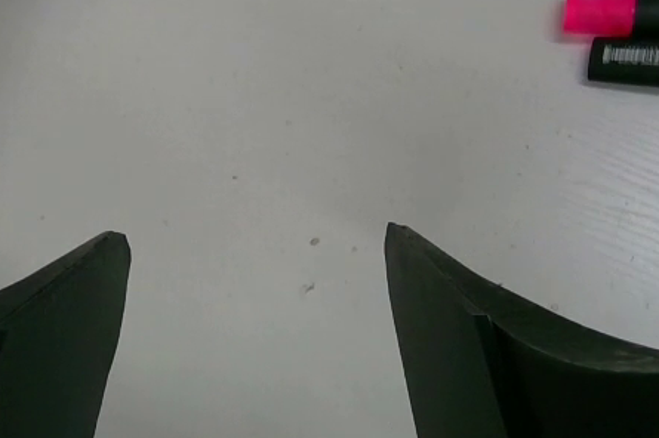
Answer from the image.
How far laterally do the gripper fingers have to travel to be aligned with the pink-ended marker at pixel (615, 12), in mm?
175 mm right
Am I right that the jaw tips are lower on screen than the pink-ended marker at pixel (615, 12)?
Yes
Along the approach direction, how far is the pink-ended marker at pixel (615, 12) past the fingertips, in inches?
Approximately 6.4 in
